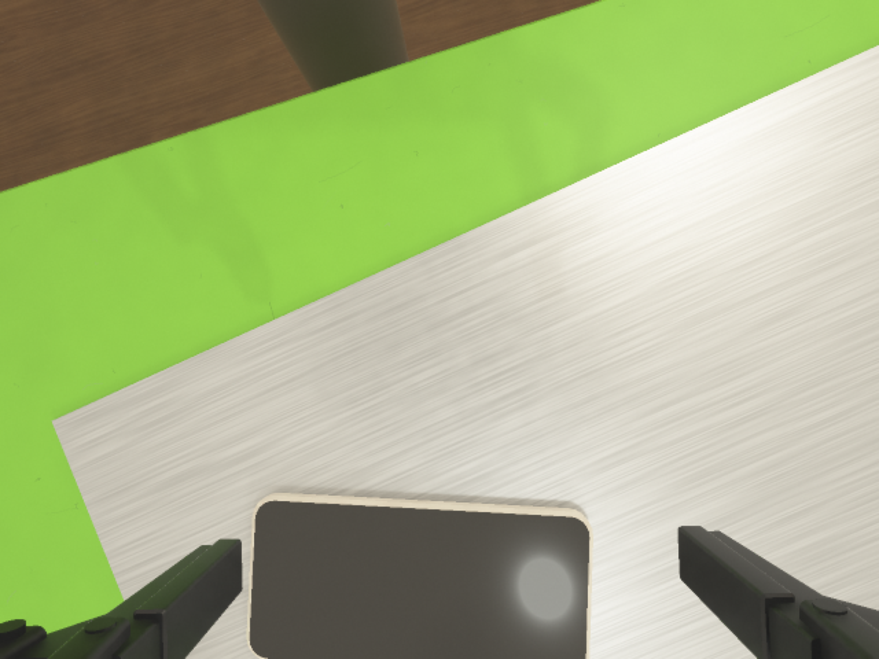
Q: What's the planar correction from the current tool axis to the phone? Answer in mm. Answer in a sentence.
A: Aligning the claw with the phone in the gripper's own frame takes 17 millimetres to the left and 56 millimetres down.
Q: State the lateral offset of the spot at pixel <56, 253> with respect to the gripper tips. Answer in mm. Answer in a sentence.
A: The side-to-side move that centers the gripper on the spot at pixel <56, 253> is 198 millimetres to the left.
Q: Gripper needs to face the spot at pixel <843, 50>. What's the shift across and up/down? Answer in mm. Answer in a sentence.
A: The planar move that aligns the end effector with the spot at pixel <843, 50> is 182 millimetres to the right and 188 millimetres up.
